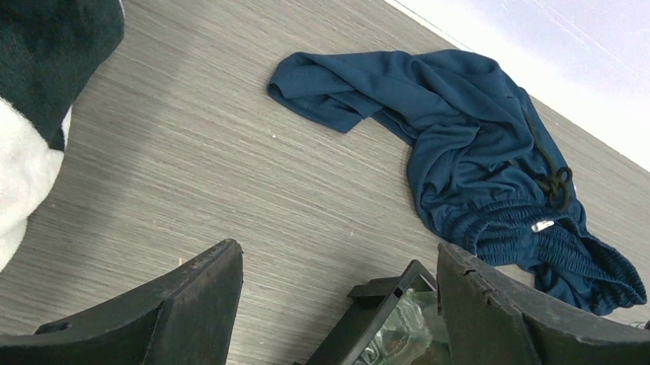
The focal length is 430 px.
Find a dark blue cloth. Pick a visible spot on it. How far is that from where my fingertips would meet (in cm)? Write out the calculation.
Where the fingertips would meet: pixel (338, 251), depth ≈ 14.9 cm
Dark blue cloth: pixel (440, 96), depth ≈ 46.8 cm
Ahead = object depth - fingertip depth = 46.8 - 14.9 = 31.9 cm
Right of the fingertips ≈ 10.6 cm
Down from the fingertips ≈ -13.2 cm
Straight-line distance = √(ahead² + right² + down²) = √(31.9² + 10.6² + (-13.2)²) = 36.1 cm
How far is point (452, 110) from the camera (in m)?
0.472
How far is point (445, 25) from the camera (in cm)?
54.4
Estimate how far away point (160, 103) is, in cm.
36.6
